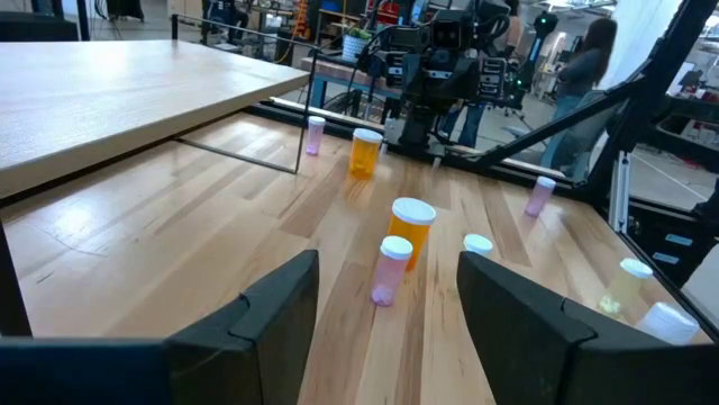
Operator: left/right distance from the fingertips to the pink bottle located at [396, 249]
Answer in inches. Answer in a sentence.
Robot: The off-center distance of the pink bottle located at [396, 249] from the gripper centerline is 0.7 inches to the right.
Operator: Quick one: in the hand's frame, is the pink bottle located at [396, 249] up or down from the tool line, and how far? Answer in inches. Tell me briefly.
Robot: It's 3.3 inches down.
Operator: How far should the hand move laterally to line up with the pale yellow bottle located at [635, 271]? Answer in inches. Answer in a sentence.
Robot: In the left-right direction, the pale yellow bottle located at [635, 271] is displaced from the claw by 10.5 inches to the right.
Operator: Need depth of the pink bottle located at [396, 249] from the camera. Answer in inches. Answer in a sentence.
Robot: The distance from the camera to the pink bottle located at [396, 249] is 12.1 inches.
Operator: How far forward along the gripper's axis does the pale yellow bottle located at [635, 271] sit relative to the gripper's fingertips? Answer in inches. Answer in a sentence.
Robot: In the gripper's forward direction, the gap from the tips to the pale yellow bottle located at [635, 271] measures 8.9 inches.
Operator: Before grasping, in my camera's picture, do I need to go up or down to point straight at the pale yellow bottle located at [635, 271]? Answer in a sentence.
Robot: In the wrist camera frame, the gripper points at the pale yellow bottle located at [635, 271] by going down.
